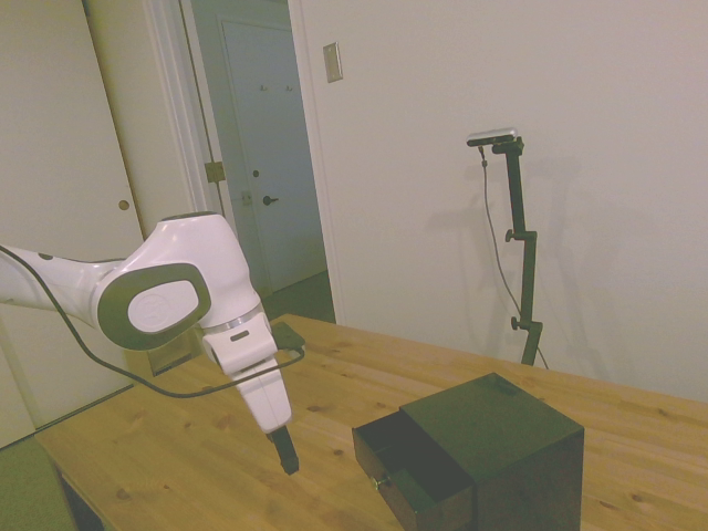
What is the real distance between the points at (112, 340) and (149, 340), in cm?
3.5
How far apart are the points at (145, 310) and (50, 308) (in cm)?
14.5
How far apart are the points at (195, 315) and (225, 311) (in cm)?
4.3
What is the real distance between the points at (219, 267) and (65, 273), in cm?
17.8
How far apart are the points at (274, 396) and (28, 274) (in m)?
0.297
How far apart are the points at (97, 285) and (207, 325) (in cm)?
12.0
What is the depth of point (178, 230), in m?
0.473
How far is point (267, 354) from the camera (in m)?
0.479
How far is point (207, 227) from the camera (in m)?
0.485
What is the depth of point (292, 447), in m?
0.540
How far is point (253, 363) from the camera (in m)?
0.474
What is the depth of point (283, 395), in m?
0.480
